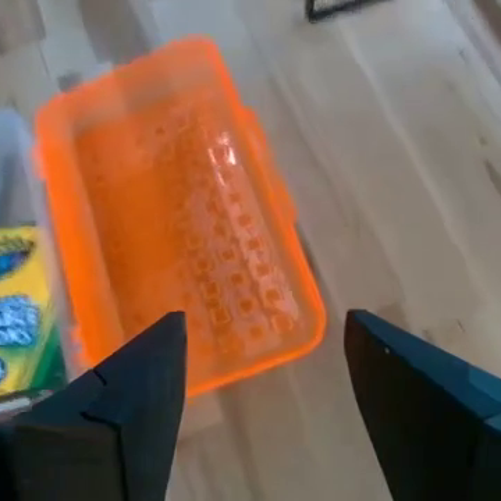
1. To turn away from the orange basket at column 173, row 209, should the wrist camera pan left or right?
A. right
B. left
A.
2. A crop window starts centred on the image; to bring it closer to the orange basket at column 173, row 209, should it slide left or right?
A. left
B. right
A.
